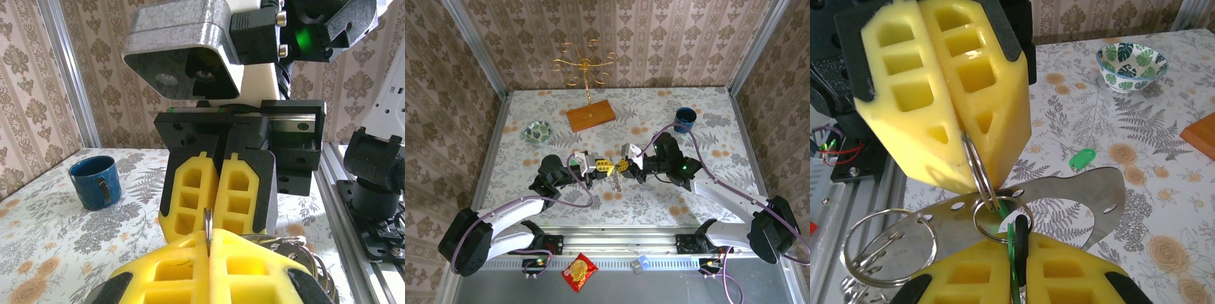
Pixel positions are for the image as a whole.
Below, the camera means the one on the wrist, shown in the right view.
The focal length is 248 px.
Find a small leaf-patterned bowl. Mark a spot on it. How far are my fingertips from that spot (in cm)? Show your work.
Where the fingertips would meet: at (1017, 246), depth ≈ 9.3 cm
Small leaf-patterned bowl: at (1129, 80), depth ≈ 40.9 cm
Ahead = object depth - fingertip depth = 40.9 - 9.3 = 31.6 cm
Right of the fingertips ≈ 19.2 cm
Down from the fingertips ≈ -15.5 cm
Total distance = √(ahead² + right² + down²) = √(31.6² + 19.2² + (-15.5)²) = 40.1 cm
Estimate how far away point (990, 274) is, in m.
0.069
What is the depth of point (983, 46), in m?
0.076
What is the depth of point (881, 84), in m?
0.069
